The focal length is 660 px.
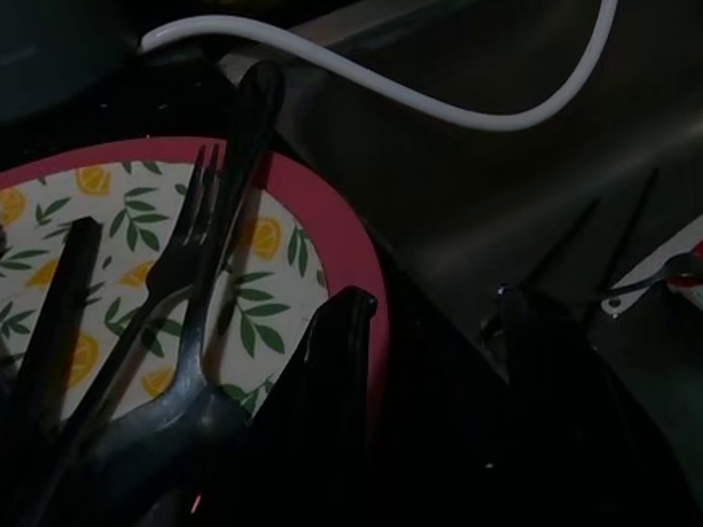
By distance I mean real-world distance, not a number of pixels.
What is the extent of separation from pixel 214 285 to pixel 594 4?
0.382 metres

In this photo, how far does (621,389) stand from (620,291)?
1.265 ft

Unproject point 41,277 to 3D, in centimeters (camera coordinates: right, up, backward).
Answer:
(-9.9, -0.4, -20.9)

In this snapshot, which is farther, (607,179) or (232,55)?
(607,179)

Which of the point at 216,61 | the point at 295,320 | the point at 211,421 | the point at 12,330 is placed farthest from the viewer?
the point at 216,61

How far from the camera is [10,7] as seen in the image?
283 millimetres

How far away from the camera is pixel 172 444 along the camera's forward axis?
14.4 cm

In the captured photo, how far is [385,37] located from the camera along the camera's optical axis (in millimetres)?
387

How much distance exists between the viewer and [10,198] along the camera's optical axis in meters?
0.235

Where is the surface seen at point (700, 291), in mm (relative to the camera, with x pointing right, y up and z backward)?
(210, -17, -383)

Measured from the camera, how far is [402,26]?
1.278 ft

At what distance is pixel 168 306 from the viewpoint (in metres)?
0.184

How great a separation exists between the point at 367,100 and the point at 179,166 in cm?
18.4

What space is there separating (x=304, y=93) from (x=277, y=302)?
0.209 meters

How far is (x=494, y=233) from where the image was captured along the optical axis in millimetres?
487

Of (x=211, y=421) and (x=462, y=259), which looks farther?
(x=462, y=259)

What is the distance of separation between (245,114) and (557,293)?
315 mm

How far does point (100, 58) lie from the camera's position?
0.318 m

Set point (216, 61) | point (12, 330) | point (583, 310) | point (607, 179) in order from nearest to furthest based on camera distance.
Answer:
point (12, 330) → point (216, 61) → point (583, 310) → point (607, 179)

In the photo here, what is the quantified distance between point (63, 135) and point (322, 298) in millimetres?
200

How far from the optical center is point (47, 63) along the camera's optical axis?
0.301 m

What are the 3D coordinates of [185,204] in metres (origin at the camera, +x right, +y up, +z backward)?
(-0.053, 0.019, -0.209)

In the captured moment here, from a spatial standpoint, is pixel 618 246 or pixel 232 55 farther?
pixel 618 246
